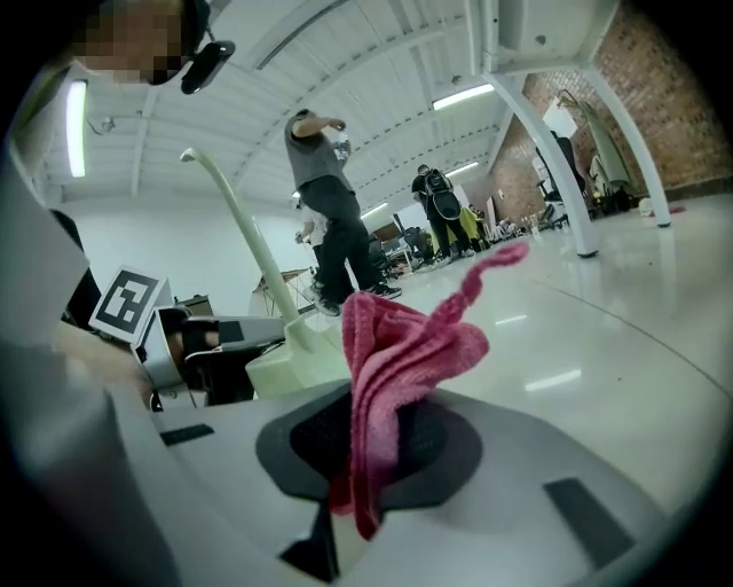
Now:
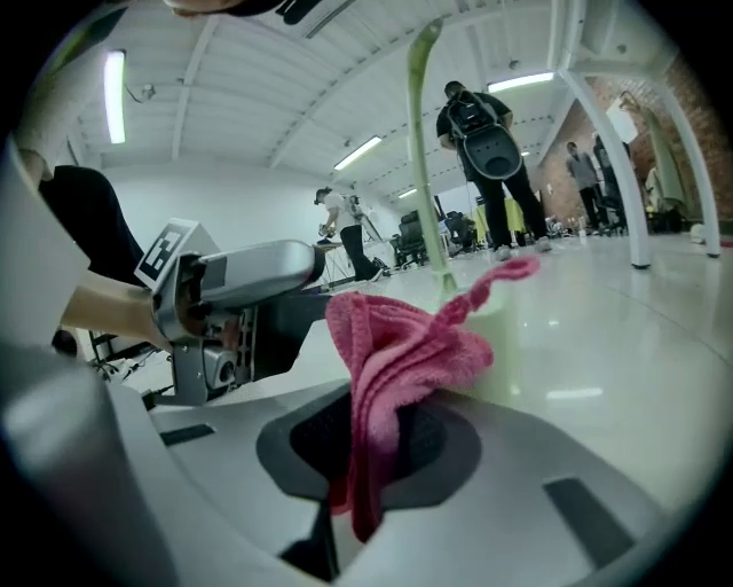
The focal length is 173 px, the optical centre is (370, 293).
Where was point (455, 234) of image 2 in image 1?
[415, 249]
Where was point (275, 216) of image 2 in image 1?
[236, 247]
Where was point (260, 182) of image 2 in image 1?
[219, 214]
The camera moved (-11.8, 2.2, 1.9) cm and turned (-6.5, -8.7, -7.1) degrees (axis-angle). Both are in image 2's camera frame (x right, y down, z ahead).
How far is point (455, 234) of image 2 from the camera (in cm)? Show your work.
Match in image 1: (415, 249)
Lens distortion: small
With the camera's turn undone = (415, 249) rotated by (6.5, 8.7, 7.1) degrees = (454, 232)
Shift in y = 232 - 234 = -2 px, too small to triangulate
Estimated depth ≈ 416.1 cm
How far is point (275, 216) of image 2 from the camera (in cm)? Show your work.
Match in image 1: (236, 247)
Lens distortion: too large to triangulate
Estimated depth ≈ 288.6 cm
